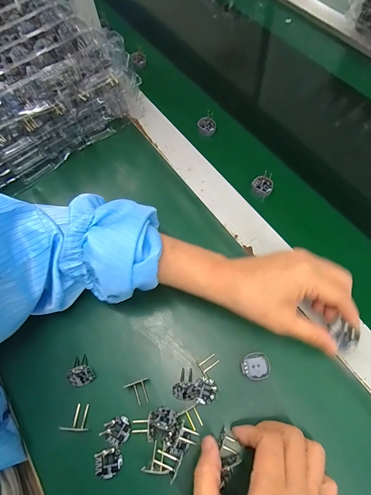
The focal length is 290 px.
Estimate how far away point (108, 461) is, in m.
0.258
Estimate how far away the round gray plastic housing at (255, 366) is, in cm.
29.0
